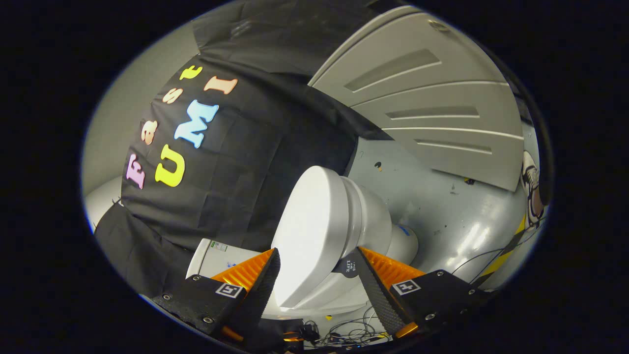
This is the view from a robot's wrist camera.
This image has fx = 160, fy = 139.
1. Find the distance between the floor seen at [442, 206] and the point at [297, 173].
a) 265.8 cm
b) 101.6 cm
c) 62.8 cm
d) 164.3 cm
b
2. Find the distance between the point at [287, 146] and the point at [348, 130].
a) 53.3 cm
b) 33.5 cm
a
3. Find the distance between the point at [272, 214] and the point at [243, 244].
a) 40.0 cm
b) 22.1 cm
a
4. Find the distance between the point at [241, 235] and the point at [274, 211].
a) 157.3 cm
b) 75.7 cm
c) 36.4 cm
c
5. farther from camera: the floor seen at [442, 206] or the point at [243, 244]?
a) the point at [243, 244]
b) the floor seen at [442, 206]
a
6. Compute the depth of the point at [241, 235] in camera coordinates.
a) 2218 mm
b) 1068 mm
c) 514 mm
b
